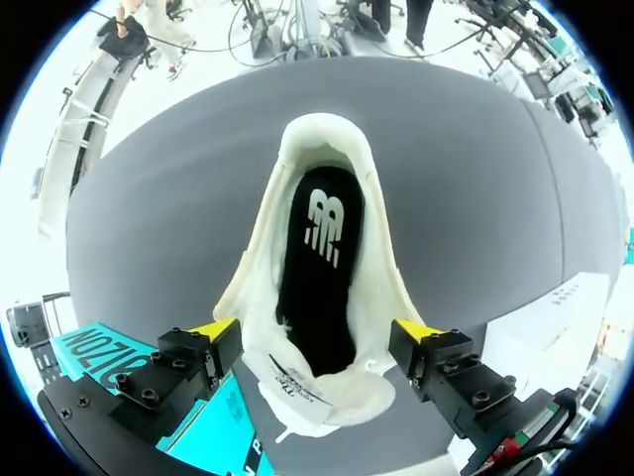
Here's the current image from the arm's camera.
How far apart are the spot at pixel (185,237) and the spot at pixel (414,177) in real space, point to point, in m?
~0.270 m
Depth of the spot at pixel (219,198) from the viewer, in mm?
That's 213 mm.
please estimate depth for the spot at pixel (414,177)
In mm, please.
Approximately 197 mm.
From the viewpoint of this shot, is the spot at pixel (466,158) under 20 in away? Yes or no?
yes
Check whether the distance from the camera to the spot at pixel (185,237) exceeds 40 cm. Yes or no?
no
